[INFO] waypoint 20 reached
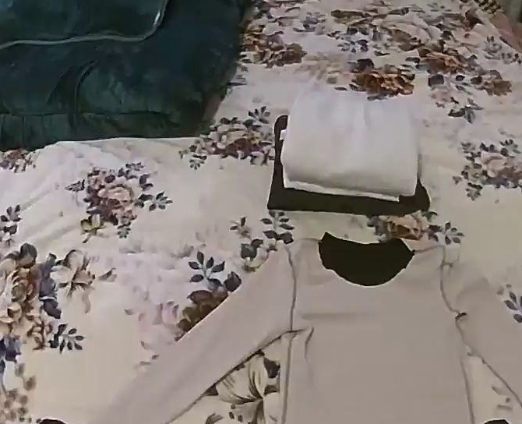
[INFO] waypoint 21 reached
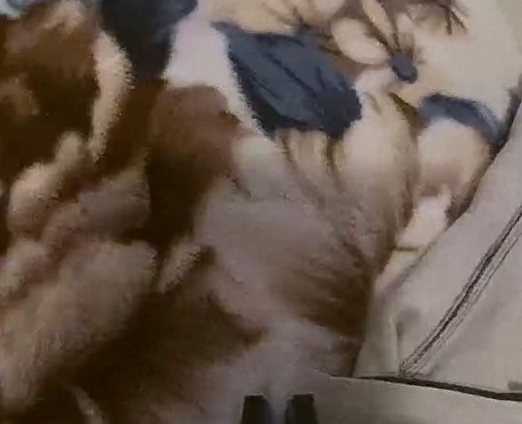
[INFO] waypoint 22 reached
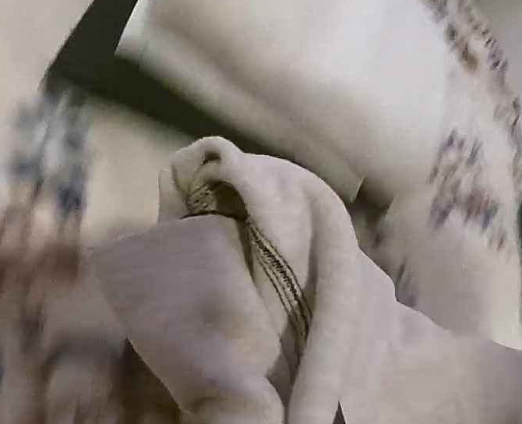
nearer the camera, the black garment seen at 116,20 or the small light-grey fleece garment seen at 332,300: the small light-grey fleece garment
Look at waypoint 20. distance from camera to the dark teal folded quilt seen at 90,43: 1099 mm
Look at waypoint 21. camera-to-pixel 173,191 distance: 124 mm
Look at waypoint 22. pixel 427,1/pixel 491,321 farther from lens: pixel 427,1
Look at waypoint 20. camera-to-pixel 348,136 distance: 848 mm
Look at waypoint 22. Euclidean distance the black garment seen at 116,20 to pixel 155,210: 131 mm
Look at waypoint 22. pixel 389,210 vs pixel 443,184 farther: pixel 443,184
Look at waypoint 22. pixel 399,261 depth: 462 mm
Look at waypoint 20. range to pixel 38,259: 872 mm
